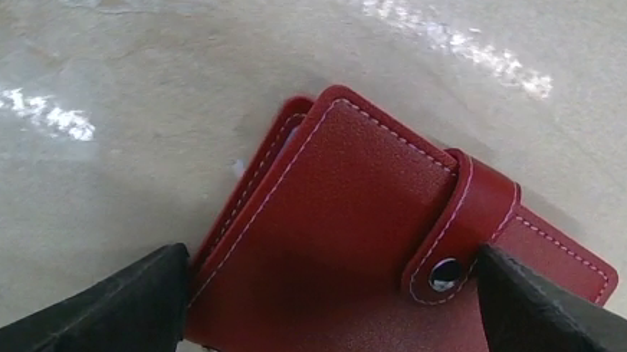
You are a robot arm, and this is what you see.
How far would my fingertips travel in a straight line to get to the holder at (353, 318)? Use a full sentence.
Measured from the fingertips, the holder at (353, 318) is 17 mm away.

